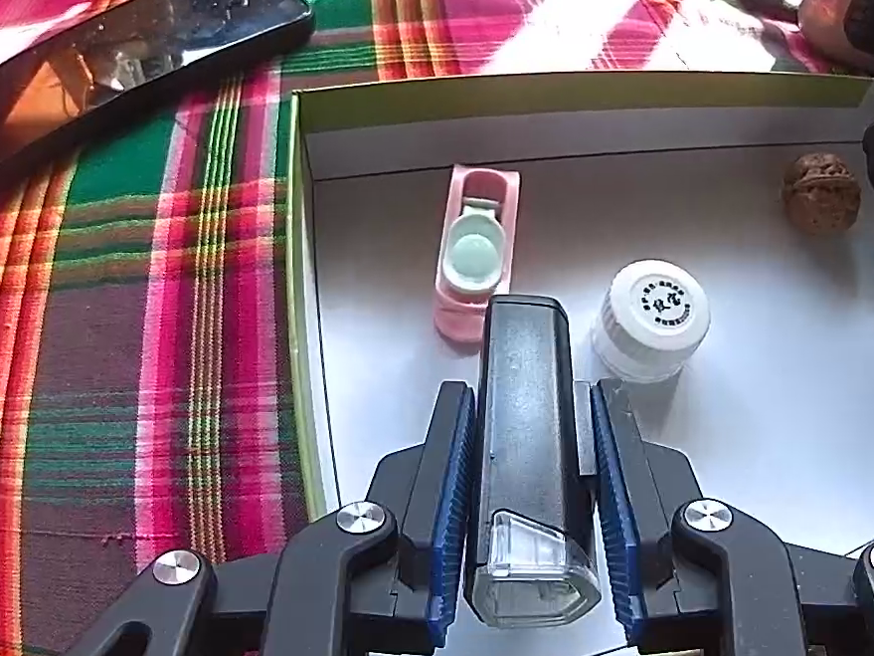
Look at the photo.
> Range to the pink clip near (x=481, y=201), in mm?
155 mm.
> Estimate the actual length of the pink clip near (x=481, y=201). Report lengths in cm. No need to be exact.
5 cm.
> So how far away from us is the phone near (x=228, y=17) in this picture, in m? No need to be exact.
0.21 m.
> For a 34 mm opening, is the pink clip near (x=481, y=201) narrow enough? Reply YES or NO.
YES.
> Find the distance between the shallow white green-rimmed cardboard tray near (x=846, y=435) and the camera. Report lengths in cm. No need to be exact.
15 cm.
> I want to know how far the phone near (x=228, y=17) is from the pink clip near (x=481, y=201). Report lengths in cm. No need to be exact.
14 cm.
